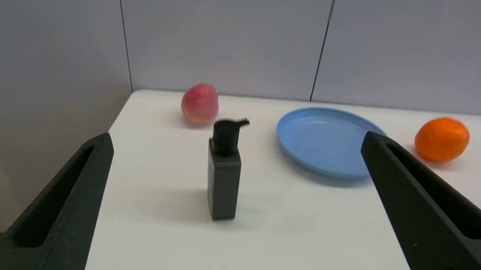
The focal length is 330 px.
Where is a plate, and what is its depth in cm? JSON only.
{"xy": [320, 133], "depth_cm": 62.8}
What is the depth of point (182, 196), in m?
0.494
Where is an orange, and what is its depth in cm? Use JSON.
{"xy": [444, 135], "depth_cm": 53.8}
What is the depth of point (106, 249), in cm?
41.8
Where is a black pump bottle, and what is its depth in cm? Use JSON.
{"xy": [224, 162], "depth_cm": 40.1}
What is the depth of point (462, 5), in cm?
58.4
